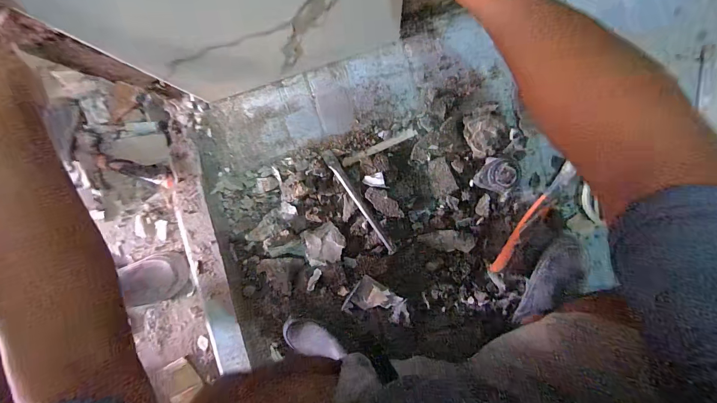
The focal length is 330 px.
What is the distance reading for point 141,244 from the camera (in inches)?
31.41

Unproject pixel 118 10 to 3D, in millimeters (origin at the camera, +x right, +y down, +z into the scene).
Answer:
(-293, -233, 399)

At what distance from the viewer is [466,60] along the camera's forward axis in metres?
0.633

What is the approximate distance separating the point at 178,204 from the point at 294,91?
0.326 meters

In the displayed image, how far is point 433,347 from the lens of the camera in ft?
2.214

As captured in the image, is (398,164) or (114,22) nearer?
(114,22)

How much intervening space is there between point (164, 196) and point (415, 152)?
0.584 meters

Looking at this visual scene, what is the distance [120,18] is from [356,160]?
40.7 centimetres

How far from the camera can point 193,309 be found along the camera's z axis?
2.645ft

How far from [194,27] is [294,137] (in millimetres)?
257

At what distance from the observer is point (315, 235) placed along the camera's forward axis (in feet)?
2.195

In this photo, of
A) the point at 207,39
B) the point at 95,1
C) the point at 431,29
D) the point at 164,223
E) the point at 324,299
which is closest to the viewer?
the point at 95,1

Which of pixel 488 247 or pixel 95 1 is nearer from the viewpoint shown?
pixel 95 1

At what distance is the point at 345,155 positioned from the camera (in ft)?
2.142

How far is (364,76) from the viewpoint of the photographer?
0.648 metres

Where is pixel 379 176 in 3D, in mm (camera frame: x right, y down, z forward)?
(41, -49, 645)

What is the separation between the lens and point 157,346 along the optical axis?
31.89 inches

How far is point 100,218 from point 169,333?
1.081 ft

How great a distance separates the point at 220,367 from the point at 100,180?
522 mm

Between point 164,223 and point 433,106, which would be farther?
point 164,223

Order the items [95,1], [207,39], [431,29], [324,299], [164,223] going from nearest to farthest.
[95,1] → [207,39] → [431,29] → [324,299] → [164,223]

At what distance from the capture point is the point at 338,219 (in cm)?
66.9

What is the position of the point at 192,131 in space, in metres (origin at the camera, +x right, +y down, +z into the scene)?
(-0.343, -0.144, 0.674)
